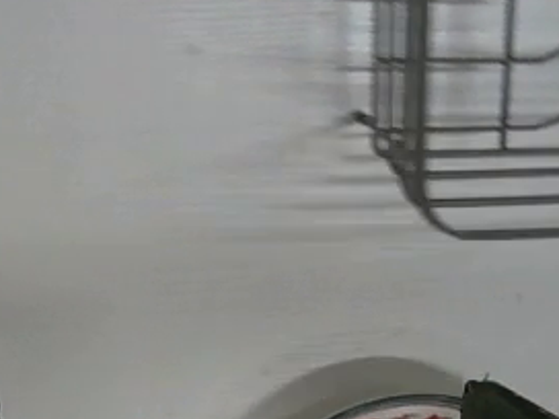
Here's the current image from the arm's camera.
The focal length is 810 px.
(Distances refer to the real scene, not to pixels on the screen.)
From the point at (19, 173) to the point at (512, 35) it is 237 mm.
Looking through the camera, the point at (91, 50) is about 346 mm away.
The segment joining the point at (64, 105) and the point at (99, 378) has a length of 124 mm.
